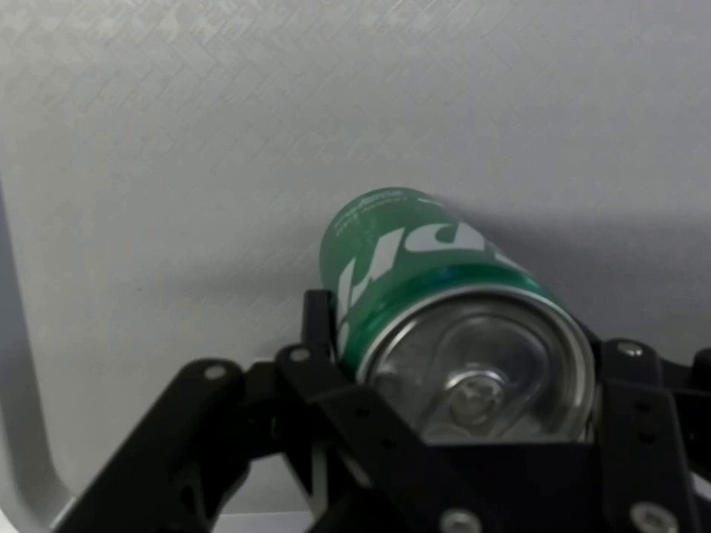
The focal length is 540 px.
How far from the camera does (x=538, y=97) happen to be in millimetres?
213

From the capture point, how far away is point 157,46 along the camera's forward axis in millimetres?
196

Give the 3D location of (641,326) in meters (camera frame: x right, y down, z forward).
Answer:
(0.125, 0.026, 0.246)

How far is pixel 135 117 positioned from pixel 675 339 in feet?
0.811

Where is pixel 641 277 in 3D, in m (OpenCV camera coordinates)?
(0.122, 0.005, 0.239)

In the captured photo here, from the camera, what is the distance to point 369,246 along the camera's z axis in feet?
0.535

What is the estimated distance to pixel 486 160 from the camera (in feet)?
0.717

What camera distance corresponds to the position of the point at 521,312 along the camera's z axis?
0.130 m

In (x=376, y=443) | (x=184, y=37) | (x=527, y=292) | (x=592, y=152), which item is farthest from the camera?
(x=592, y=152)

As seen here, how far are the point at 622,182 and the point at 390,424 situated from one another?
0.180 metres

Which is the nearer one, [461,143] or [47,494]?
[461,143]

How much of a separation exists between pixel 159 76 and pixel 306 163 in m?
0.064

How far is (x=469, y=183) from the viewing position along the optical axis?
0.724ft

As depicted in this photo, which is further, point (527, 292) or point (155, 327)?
point (155, 327)

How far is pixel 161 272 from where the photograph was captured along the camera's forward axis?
22.0 centimetres

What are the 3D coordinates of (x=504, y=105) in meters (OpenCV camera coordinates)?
(0.058, -0.063, 0.213)

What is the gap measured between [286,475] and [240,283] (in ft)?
0.315

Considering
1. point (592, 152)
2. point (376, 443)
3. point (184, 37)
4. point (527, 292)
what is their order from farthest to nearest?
point (592, 152) > point (184, 37) > point (527, 292) > point (376, 443)

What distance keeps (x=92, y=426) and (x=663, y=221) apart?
0.263 meters

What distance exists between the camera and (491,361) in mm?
134

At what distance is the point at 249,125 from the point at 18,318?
0.126 meters

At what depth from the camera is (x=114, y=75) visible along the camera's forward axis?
19.7 centimetres

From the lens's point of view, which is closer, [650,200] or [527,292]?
[527,292]
